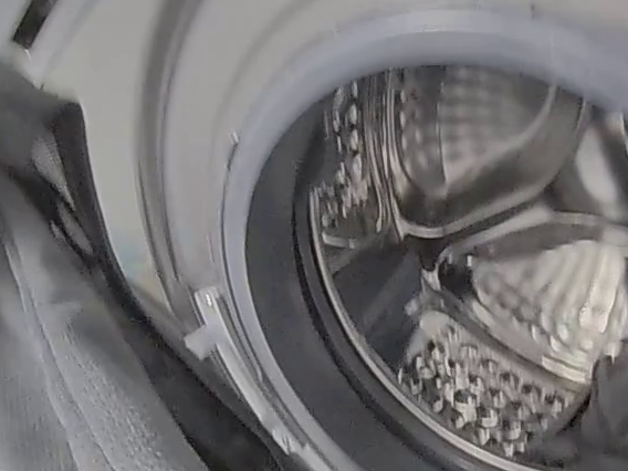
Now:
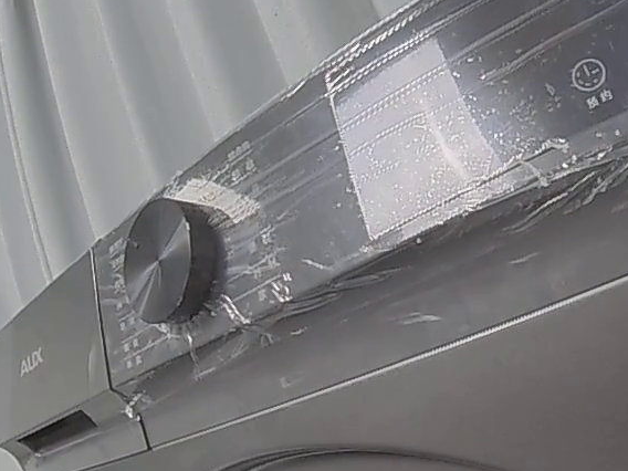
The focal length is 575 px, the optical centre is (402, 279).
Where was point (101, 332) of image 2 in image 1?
out of view
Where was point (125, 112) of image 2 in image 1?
out of view
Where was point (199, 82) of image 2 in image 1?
out of view
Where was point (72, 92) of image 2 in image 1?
out of view
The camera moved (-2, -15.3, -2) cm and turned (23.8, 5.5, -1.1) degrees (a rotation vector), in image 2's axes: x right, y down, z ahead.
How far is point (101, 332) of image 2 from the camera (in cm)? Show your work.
In image 1: out of view, so can't triangulate
Estimated depth: about 30.4 cm
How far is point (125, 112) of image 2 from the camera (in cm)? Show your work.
In image 1: out of view, so can't triangulate
Estimated depth: about 103.3 cm
